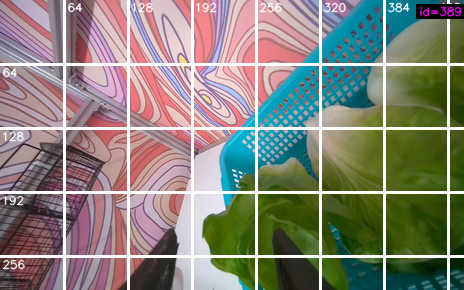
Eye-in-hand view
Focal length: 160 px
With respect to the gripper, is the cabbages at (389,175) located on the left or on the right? right
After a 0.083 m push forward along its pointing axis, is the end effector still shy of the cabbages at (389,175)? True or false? False
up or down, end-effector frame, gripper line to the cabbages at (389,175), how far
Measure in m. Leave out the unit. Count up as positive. 0.016
